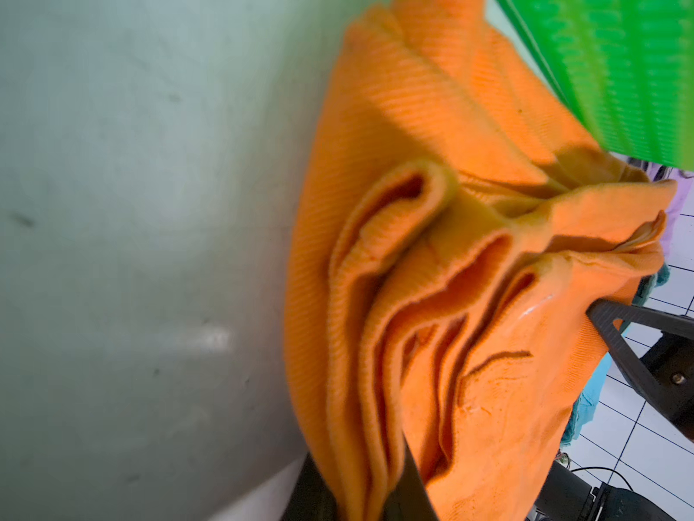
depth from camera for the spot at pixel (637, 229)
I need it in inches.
7.6 in
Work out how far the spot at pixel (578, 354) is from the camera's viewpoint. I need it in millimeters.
211 mm
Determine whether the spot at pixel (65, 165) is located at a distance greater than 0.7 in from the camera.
Yes
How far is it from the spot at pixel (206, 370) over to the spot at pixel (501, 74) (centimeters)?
11.1 cm
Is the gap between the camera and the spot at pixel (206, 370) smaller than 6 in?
Yes
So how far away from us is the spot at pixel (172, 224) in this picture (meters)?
0.050 m
